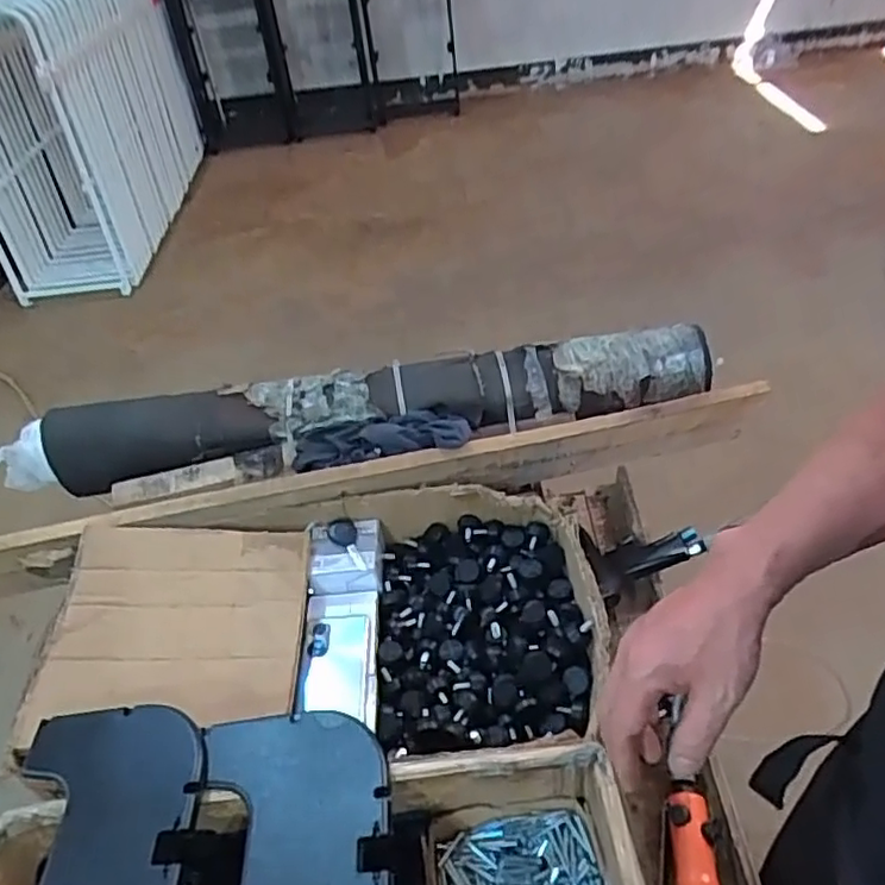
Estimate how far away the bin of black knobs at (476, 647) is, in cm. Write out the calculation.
Endpoints: (467, 509), (467, 750)
Physical span ≈ 26.8 cm
Span in the image = 750 - 509 = 241 px
Focal length ≈ 710 px
Distance from the camera = focal length * physical span / span in the image = 710 * 26.8 / 241 = 79.0 cm
